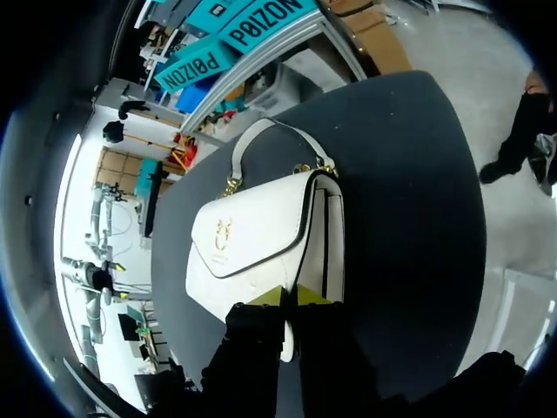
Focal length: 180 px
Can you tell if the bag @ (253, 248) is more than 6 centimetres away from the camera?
yes

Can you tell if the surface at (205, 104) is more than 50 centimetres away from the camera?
yes

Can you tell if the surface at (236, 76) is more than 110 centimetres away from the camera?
no

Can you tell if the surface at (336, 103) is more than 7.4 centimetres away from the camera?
yes

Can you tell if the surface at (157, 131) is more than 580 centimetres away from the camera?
no

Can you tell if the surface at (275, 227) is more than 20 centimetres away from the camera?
no

